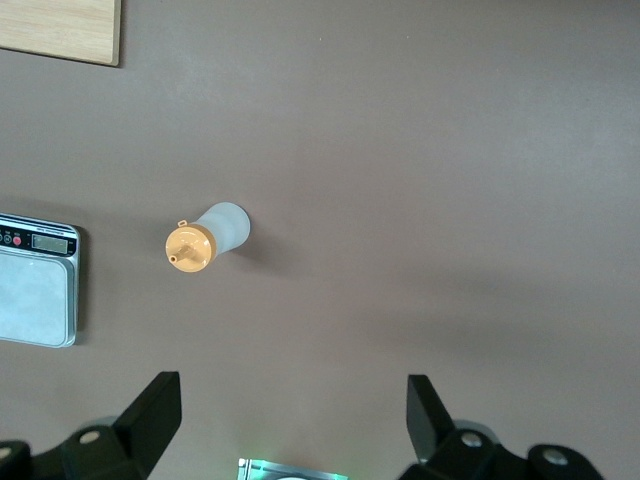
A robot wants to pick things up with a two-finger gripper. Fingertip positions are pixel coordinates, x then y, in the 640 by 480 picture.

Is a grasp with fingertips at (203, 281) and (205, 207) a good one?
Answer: Yes

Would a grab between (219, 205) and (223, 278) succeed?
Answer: No

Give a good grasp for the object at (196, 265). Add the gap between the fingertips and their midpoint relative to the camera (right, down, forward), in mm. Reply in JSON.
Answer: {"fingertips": [[181, 216], [216, 269]], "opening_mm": 74, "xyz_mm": [-144, 2, 453]}

